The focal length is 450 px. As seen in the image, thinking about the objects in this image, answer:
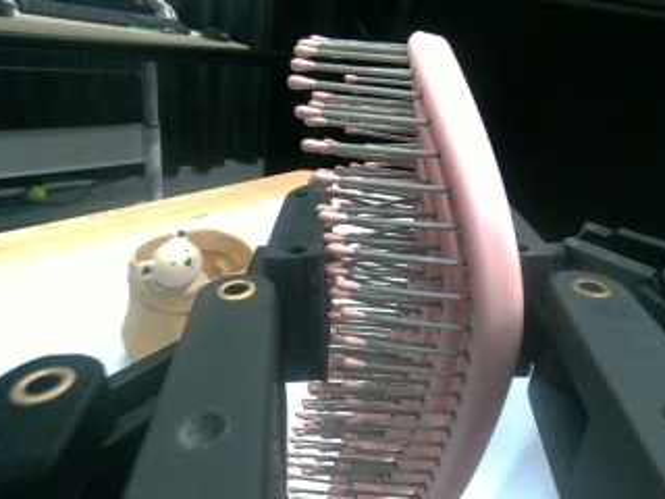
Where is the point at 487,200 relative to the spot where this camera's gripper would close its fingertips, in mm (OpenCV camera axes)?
(14, -4, -31)

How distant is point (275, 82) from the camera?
154.0cm

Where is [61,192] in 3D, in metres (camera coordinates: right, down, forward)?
(-1.156, -0.245, 2.015)

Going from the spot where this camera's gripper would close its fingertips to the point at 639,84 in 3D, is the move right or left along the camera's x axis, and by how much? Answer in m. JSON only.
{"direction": "right", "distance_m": 0.665}

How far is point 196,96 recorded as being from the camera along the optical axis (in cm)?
220.7

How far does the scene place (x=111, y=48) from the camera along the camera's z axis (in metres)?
1.077

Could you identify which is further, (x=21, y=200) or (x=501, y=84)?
(x=21, y=200)

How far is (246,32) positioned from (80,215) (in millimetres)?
1088

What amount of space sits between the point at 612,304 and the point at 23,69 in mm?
1796

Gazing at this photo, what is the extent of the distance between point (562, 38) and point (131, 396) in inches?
48.38

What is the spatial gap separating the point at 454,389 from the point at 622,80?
45.33 inches

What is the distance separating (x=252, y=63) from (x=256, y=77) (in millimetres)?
1121

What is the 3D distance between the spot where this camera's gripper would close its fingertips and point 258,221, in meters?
0.429

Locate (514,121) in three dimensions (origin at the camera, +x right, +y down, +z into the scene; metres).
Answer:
(0.478, -0.336, 1.148)

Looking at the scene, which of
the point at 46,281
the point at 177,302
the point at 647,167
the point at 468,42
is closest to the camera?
the point at 177,302

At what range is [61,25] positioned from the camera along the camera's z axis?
1.163 metres

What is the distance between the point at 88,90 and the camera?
5.243ft

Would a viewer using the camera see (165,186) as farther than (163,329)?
Yes

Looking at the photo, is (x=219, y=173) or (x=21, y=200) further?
(x=219, y=173)

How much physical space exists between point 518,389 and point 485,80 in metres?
1.046

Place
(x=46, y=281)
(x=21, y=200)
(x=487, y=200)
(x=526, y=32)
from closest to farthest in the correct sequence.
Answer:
1. (x=487, y=200)
2. (x=46, y=281)
3. (x=526, y=32)
4. (x=21, y=200)

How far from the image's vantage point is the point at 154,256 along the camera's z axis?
251 mm

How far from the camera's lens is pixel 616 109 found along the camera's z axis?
38.73 inches

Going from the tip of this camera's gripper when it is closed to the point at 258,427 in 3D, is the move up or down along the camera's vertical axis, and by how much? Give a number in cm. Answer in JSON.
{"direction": "down", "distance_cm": 2.4}

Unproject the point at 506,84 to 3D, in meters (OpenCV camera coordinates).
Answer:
(0.454, -0.431, 1.142)

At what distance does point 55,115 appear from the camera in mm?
1568

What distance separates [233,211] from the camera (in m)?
0.536
